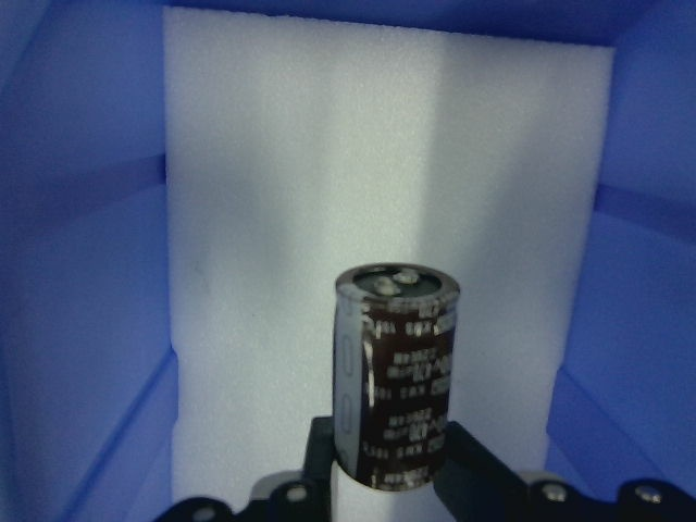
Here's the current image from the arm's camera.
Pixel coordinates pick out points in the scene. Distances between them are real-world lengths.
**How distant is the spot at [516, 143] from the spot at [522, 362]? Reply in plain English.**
Roughly 10.3 centimeters in a straight line.

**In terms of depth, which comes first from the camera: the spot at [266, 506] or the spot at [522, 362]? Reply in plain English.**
It looks like the spot at [266, 506] is nearer.

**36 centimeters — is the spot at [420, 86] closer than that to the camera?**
Yes

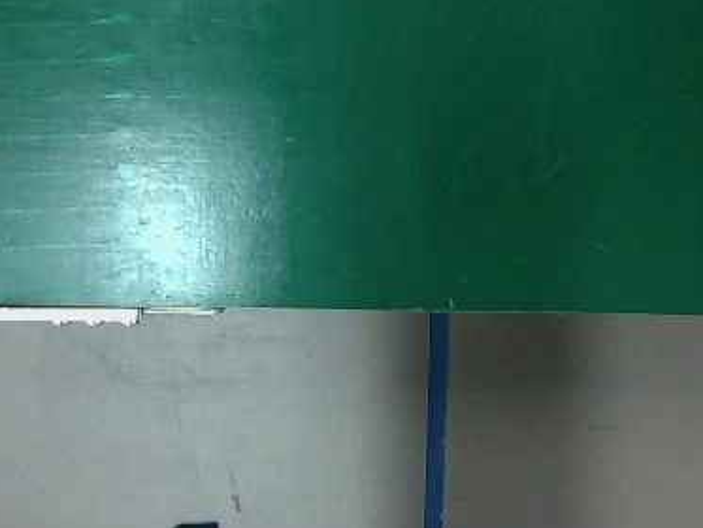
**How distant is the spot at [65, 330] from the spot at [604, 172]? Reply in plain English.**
Roughly 27.5 centimeters in a straight line.

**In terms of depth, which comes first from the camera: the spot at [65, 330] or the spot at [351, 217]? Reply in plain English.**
It looks like the spot at [351, 217] is nearer.

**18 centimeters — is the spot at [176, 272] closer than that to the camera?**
No

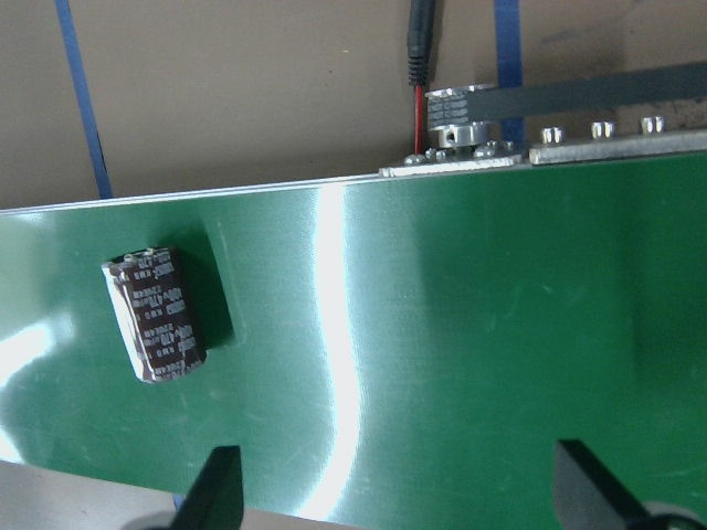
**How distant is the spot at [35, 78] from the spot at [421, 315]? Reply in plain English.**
Roughly 28.4 centimeters in a straight line.

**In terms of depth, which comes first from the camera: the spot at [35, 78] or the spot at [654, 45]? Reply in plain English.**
It looks like the spot at [654, 45] is nearer.

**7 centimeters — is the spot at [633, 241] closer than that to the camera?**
No

